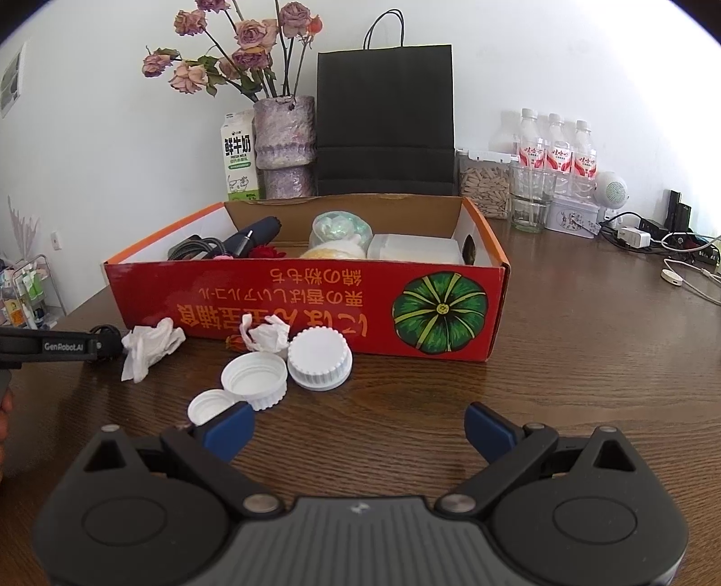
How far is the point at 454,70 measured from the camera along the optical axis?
1.684ft

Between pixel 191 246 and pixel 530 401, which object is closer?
pixel 530 401

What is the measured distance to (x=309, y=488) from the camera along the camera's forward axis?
0.482ft

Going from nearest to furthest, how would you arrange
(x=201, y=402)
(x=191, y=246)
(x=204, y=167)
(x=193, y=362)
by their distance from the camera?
(x=201, y=402)
(x=193, y=362)
(x=191, y=246)
(x=204, y=167)

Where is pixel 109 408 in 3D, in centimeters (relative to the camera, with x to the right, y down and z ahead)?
(-18.2, 6.0, 18.7)

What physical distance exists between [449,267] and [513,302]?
0.15 m

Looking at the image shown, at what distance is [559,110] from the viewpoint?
0.49m

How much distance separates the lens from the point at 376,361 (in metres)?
0.23

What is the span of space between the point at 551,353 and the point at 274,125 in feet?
1.98

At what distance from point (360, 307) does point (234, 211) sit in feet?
1.04

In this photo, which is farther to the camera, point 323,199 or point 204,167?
point 204,167

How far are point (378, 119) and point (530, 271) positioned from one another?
1.257 ft

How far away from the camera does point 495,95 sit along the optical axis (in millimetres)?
523

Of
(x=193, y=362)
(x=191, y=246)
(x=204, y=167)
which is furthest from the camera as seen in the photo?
(x=204, y=167)

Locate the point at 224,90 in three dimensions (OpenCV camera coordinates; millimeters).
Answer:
(-333, -573, 621)

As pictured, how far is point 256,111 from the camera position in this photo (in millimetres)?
546

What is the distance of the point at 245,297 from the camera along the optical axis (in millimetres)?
222

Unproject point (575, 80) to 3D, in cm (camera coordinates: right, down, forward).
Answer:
(44.8, -51.1, 44.5)

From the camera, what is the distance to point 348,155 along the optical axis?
0.56m

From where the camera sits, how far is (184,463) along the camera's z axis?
0.07 metres

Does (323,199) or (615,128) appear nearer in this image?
(323,199)

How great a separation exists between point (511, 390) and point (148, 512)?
20.4 cm

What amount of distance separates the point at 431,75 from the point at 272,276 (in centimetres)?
49.8
